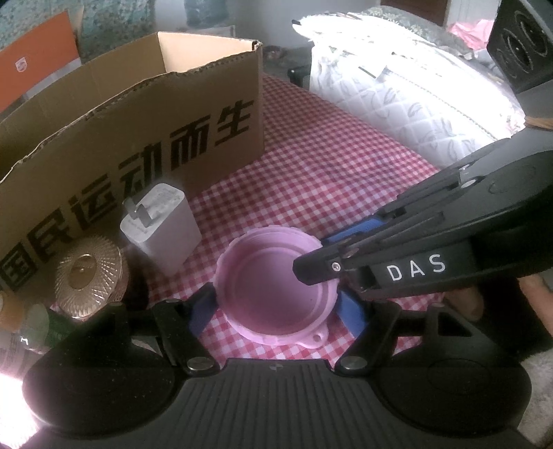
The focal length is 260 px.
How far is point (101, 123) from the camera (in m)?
0.109
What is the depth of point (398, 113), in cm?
48.0
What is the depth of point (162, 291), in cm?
15.9
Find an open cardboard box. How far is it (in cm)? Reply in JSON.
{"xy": [138, 131], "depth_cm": 13.0}
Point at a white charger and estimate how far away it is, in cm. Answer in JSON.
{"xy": [162, 224], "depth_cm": 13.7}
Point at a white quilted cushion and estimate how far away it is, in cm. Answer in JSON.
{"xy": [408, 89], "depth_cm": 42.4}
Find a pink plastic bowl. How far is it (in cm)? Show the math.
Location: (273, 286)
Edges: (213, 275), (337, 296)
Size in pixels = √((337 - 213)² + (296 - 275)²) = 126 px
Real size ≈ 7.0 cm
Depth = focal length × real size / size in pixels = 260 × 7.0 / 126 = 14.4 cm
